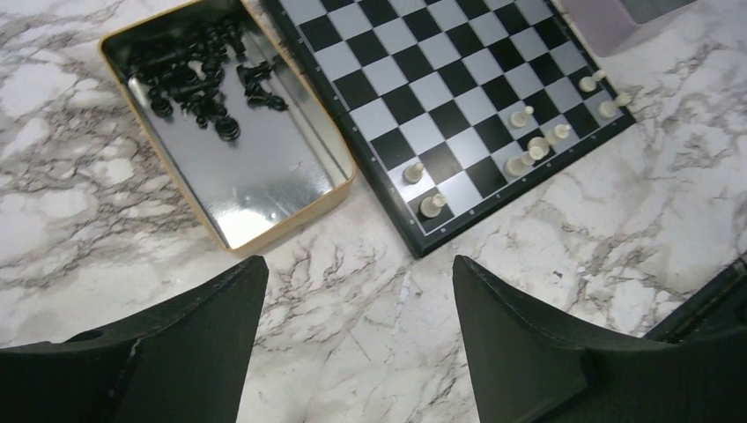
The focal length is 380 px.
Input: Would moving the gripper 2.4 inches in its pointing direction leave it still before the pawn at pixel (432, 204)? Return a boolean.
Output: True
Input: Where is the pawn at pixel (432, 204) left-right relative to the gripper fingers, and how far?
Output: Right 2 inches
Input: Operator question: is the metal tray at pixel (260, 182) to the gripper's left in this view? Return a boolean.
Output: True
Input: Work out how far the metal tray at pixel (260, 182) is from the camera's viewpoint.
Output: Roughly 13 inches
